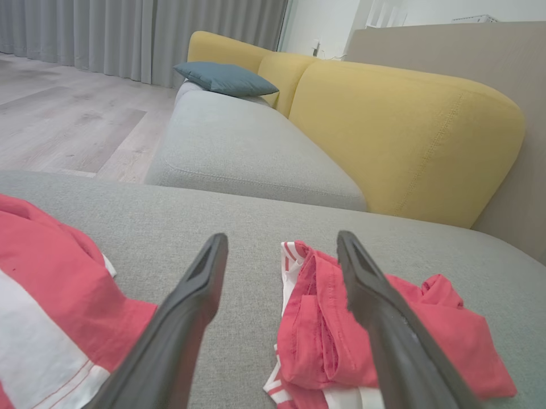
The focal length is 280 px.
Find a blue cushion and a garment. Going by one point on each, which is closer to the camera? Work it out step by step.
Blue cushion: pixel (223, 78), depth ~ 156.1 cm
Garment: pixel (31, 325), depth ~ 15.6 cm
Comparison: 15.6 < 156.1
Closer to the camera: garment
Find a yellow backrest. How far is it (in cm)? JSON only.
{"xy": [415, 129], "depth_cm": 68.7}
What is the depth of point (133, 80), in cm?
322.2
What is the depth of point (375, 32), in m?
1.463
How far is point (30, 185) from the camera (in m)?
0.349
